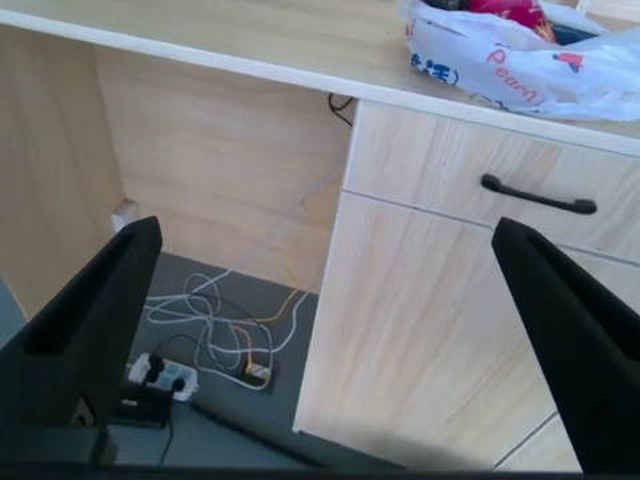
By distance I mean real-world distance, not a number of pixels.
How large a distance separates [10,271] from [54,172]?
0.26m

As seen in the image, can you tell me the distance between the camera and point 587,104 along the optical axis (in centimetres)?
43.1

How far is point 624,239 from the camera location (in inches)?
21.12

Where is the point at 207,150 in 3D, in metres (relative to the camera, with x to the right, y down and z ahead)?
(-0.300, -0.238, 1.152)

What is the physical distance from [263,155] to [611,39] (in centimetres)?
82.5

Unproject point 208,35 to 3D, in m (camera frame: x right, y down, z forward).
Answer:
(-0.141, -0.260, 0.549)

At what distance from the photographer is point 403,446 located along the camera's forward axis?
3.274ft

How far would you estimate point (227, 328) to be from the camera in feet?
4.23

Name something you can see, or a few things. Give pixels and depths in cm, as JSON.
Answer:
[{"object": "power strip", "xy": [167, 378], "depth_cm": 114.1}]

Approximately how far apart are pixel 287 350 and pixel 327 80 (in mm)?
923

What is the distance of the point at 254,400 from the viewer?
1161 mm

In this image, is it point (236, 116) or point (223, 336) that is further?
point (223, 336)

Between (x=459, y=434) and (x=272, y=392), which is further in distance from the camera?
(x=272, y=392)

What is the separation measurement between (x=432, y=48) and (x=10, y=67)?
0.85 metres

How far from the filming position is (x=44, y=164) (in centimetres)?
100.2

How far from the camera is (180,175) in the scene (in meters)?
1.23

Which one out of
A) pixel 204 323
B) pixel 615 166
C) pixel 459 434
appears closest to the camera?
pixel 615 166

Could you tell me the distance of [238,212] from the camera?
1.27 metres
